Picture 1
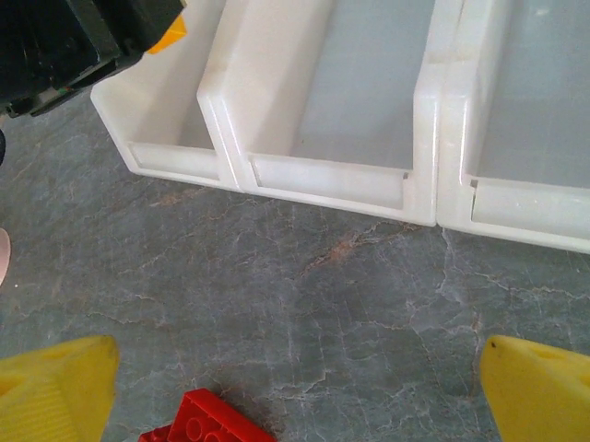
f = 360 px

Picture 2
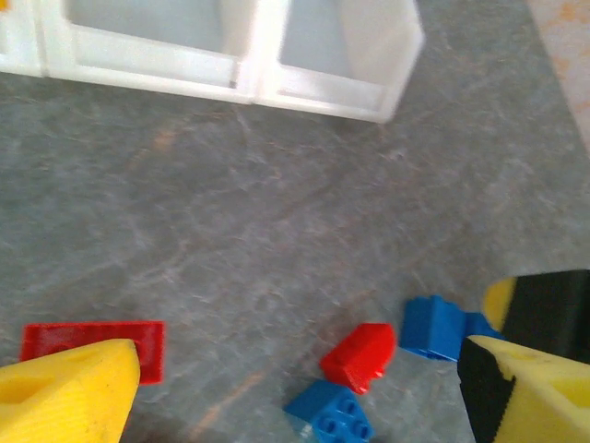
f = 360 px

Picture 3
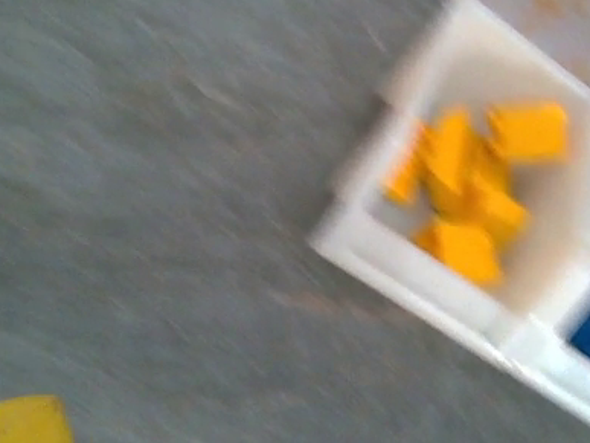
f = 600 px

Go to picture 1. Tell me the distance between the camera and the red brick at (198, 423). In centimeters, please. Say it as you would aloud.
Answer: Twenty-two centimetres
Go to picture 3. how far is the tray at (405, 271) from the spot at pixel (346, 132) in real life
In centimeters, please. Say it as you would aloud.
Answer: Eleven centimetres
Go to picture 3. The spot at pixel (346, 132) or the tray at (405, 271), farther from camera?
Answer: The spot at pixel (346, 132)
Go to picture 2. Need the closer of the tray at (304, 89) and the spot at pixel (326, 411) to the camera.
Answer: The spot at pixel (326, 411)
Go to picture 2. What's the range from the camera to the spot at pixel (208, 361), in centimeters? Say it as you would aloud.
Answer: Twenty-two centimetres
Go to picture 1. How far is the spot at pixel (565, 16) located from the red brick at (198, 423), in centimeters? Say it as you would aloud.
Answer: Thirty-one centimetres
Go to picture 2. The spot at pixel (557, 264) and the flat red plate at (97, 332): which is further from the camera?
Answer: The spot at pixel (557, 264)
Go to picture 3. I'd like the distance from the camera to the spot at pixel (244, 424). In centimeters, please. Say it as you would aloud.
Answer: Twenty-seven centimetres
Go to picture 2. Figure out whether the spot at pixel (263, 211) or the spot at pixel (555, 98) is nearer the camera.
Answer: The spot at pixel (263, 211)
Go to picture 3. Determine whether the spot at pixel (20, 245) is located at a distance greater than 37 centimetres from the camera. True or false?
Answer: False
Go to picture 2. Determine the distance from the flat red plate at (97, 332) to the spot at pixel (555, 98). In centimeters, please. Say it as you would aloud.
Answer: Sixty-one centimetres
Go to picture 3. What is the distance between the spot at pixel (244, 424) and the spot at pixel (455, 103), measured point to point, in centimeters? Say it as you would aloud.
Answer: Twenty-five centimetres
